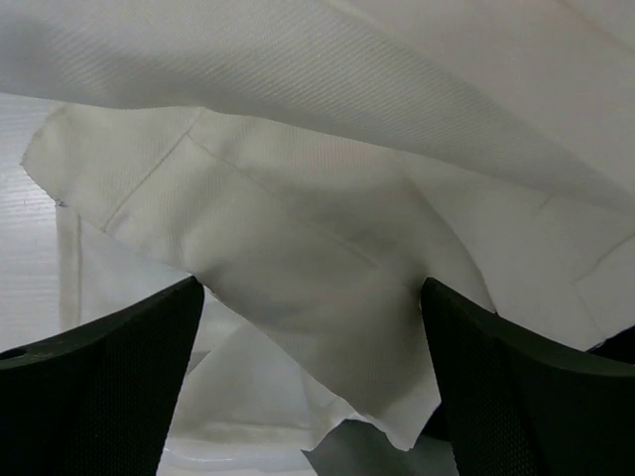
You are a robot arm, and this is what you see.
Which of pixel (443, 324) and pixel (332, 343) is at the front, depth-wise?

Pixel (443, 324).

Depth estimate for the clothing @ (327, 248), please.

137 millimetres.

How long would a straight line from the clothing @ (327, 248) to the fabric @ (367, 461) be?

111 millimetres.

